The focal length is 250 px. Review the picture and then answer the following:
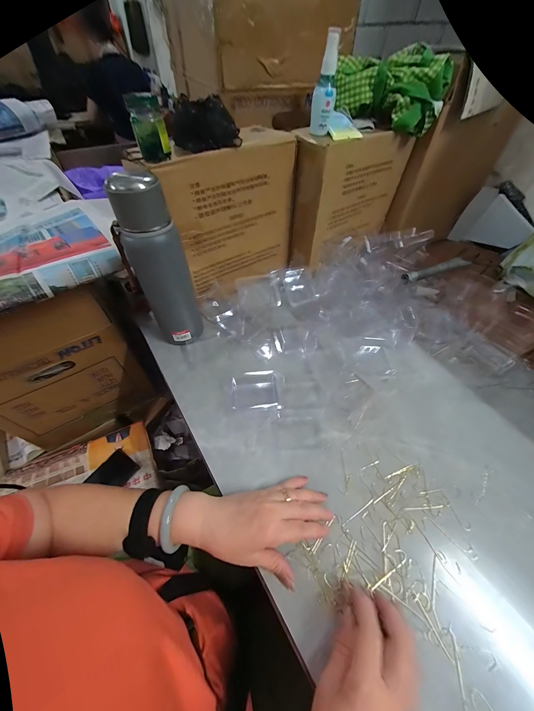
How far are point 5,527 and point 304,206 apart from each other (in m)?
0.65

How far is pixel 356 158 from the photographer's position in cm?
49.1

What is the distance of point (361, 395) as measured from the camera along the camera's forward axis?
43.1cm

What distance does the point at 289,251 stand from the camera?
62.3 centimetres

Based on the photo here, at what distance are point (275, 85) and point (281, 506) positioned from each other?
84.1 cm

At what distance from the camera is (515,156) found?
0.68 meters

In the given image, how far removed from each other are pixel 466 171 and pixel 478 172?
0.08m

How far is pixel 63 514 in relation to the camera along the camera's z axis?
27.4 centimetres

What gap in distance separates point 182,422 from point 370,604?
60.7 cm

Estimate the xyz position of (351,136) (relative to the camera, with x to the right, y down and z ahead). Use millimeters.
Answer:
(153, -399, 456)

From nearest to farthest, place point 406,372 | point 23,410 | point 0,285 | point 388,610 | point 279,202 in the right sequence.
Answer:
point 388,610, point 0,285, point 406,372, point 279,202, point 23,410

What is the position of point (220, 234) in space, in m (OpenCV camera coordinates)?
(-0.089, -0.236, 0.485)

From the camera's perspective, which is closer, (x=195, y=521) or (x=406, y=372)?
(x=195, y=521)

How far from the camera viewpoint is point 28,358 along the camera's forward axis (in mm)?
490

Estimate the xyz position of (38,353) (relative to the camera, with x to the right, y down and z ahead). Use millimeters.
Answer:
(-451, -3, 494)

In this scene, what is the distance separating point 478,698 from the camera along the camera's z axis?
23.6cm

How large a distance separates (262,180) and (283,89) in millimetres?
325

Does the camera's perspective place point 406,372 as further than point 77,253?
Yes

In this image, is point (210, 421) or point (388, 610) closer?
point (388, 610)

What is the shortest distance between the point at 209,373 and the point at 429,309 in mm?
493

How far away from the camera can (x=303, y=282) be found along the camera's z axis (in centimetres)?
61.0

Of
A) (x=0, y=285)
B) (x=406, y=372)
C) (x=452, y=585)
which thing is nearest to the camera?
(x=452, y=585)

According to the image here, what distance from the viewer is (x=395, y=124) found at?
0.49 m
